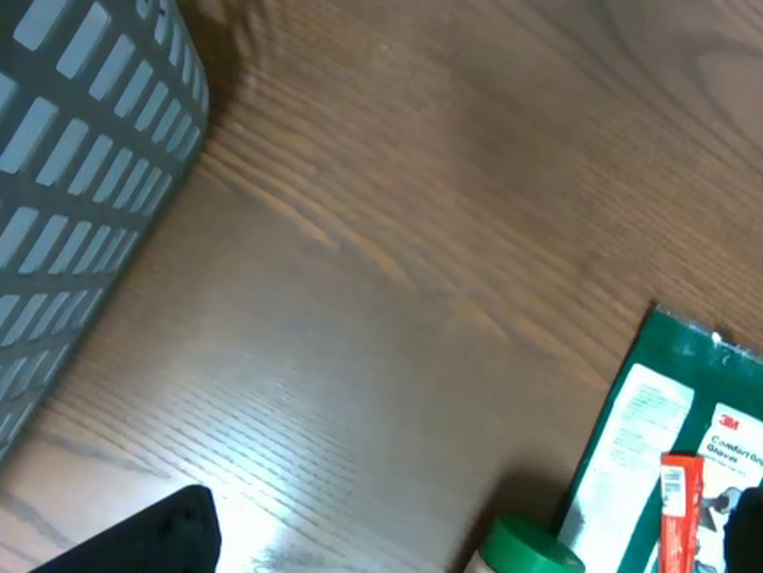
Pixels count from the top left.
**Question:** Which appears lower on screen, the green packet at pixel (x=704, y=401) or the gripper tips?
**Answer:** The gripper tips are lower in the camera image.

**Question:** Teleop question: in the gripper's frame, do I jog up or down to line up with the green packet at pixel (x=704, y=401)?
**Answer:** For pointing at the green packet at pixel (x=704, y=401), the required vertical shift in the tool frame is down.

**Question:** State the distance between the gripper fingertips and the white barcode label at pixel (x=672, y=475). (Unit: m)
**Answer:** The distance separating the white barcode label at pixel (x=672, y=475) from the fingertips is 0.348 m.

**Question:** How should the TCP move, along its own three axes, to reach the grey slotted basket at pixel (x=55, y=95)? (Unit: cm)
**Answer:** The TCP reaches the grey slotted basket at pixel (x=55, y=95) after a tool-frame translation of 13.6 cm left, 5.6 cm up and 12.9 cm forward.

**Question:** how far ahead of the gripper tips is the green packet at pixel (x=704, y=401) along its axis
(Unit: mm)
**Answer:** For the fingertips to be even with the green packet at pixel (x=704, y=401), the arm must advance 271 mm.

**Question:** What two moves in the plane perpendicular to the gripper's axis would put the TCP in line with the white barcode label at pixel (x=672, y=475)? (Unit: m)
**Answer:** The in-plane displacement from the gripper axis to the white barcode label at pixel (x=672, y=475) amounts to 0.145 m right and 0.205 m down.

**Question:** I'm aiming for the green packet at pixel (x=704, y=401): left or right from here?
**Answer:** With respect to the fingers, the green packet at pixel (x=704, y=401) is located on the right.

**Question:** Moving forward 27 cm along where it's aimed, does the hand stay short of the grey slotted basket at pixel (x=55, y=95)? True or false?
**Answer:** false

